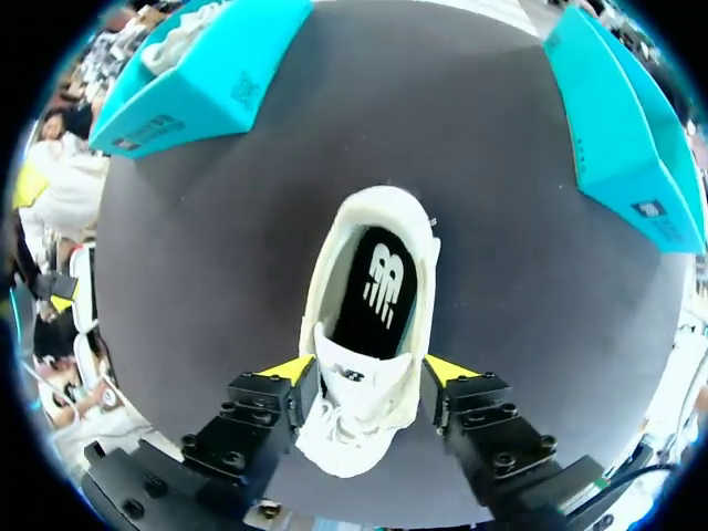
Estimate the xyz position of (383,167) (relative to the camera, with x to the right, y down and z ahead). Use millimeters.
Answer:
(13, -102, 212)

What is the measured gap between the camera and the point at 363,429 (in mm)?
140

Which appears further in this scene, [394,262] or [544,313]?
[544,313]

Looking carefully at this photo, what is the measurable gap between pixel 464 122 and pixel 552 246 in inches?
6.59

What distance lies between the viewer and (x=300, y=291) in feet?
0.748

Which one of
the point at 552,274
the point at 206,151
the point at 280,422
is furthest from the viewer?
the point at 206,151

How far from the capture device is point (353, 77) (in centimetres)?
20.4

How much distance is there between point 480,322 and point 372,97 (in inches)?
10.52

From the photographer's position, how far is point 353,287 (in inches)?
7.42

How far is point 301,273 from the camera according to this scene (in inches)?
8.91

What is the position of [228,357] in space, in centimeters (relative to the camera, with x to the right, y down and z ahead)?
(-18.0, 10.9, 24.3)

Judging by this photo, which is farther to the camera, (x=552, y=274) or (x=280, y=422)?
(x=552, y=274)

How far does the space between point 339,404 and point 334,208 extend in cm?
17.1

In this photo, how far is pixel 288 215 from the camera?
0.223 m

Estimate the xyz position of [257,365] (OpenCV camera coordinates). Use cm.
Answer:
(-13.4, 11.2, 23.9)

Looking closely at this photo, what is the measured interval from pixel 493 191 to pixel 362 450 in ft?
0.873

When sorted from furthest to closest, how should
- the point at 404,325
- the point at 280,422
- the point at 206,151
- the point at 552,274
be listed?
the point at 206,151
the point at 552,274
the point at 404,325
the point at 280,422

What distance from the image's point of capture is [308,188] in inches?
8.65

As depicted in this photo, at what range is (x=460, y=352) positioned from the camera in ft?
0.714

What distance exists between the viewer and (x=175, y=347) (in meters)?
0.255

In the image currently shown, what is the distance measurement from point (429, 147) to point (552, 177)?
0.154 metres

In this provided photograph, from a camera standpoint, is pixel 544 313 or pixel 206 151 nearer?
pixel 544 313

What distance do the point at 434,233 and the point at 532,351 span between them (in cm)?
18.0
